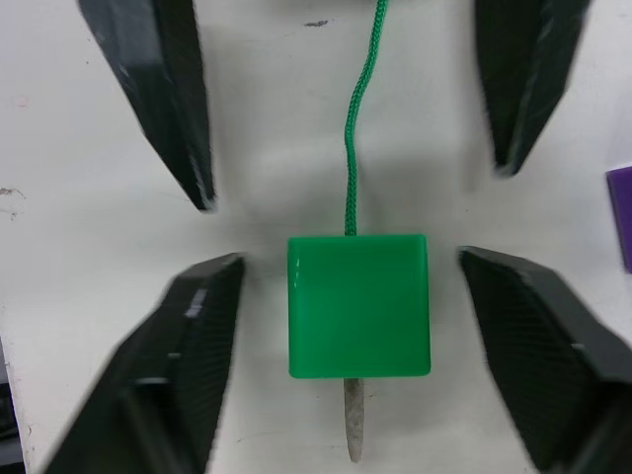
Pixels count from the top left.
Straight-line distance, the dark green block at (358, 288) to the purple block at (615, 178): 7.2 centimetres.
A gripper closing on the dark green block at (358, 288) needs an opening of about 3.1 centimetres.
